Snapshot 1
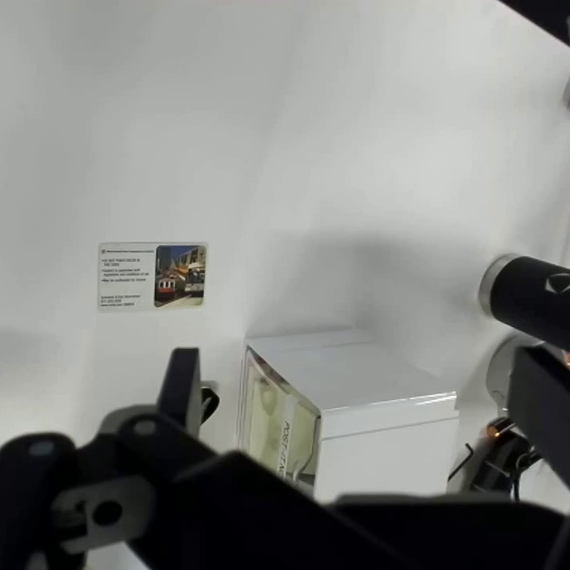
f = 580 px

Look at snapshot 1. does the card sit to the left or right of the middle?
Left
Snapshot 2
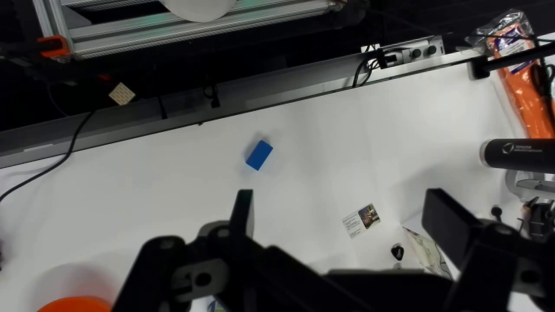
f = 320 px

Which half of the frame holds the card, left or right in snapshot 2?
Right
